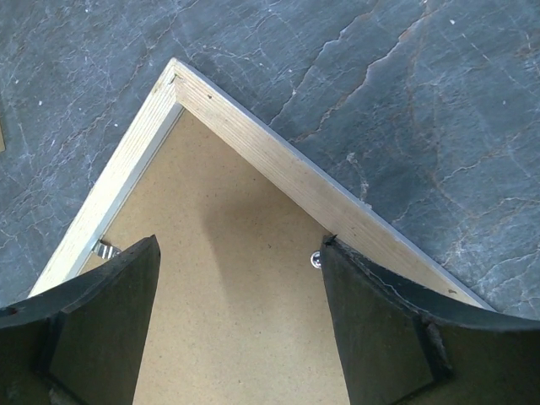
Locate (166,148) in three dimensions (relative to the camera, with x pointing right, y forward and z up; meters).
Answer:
(-0.052, 0.181, 0.027)

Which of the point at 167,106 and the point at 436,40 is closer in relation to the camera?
the point at 436,40

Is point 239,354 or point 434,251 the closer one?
point 434,251

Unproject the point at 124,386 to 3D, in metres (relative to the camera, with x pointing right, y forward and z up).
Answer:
(-0.043, 0.103, -0.054)

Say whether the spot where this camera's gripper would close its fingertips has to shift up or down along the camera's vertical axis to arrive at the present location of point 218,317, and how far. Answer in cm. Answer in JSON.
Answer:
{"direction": "down", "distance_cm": 3.9}

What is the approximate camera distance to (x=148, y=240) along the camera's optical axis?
134 millimetres

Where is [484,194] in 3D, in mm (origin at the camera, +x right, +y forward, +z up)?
(83, 147, 3)

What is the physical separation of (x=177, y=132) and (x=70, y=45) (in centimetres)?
9.9

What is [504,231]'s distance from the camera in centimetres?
14.6

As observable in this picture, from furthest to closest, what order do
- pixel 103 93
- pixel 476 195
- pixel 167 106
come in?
pixel 103 93 > pixel 167 106 > pixel 476 195

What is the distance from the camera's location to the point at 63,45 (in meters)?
0.21

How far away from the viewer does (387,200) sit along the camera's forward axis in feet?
0.52

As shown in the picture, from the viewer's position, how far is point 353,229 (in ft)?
0.52

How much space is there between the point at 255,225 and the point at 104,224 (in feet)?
0.28

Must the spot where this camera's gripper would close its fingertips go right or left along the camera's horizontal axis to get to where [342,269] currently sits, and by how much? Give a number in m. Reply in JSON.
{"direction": "right", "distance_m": 0.036}

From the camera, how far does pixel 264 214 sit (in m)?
0.17

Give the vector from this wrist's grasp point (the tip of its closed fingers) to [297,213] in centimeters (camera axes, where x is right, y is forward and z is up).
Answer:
(2.5, 1.7, 1.2)

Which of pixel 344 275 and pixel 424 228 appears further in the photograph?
pixel 424 228

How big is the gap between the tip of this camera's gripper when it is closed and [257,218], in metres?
0.02

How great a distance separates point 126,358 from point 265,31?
0.489 ft

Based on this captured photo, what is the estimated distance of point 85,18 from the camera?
205 mm

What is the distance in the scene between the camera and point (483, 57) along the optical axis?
0.14 meters

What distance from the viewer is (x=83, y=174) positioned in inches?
8.30

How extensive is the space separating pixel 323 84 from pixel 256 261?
0.09 meters

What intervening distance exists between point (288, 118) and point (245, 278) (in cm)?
7.7

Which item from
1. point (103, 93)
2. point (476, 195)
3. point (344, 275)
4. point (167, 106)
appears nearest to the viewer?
point (344, 275)
